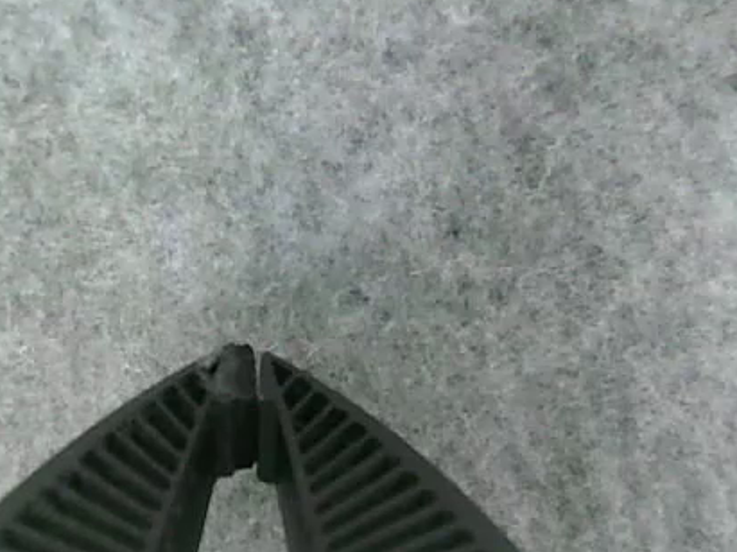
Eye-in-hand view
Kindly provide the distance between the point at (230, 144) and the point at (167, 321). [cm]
3.6
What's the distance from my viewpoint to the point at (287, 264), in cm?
15.4
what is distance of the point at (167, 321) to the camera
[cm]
15.3
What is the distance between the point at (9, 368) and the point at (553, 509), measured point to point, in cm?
10.5
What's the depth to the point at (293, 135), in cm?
15.6
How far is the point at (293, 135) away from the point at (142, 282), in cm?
4.1
